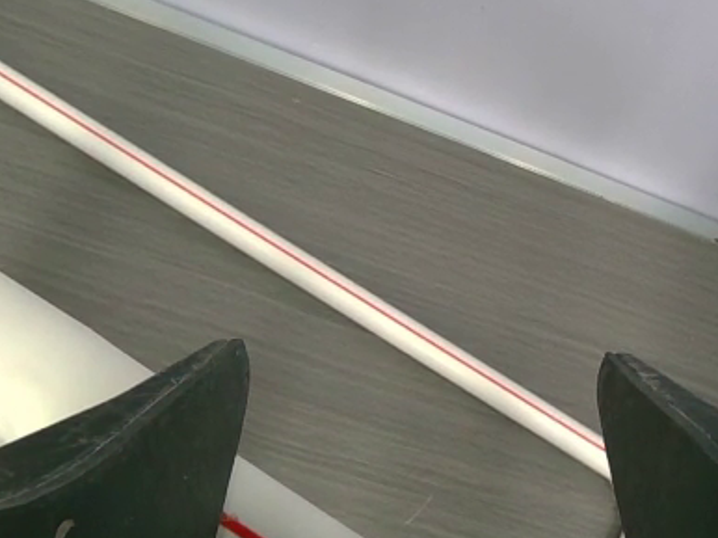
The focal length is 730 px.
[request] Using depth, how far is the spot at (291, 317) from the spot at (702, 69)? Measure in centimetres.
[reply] 37.0 centimetres
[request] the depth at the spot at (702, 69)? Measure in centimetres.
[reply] 53.8 centimetres
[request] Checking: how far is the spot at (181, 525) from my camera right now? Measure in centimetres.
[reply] 11.8 centimetres
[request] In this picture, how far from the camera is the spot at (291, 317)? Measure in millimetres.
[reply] 568 millimetres
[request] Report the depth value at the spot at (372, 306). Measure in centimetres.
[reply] 55.7 centimetres
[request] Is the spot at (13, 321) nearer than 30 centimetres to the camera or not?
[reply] yes
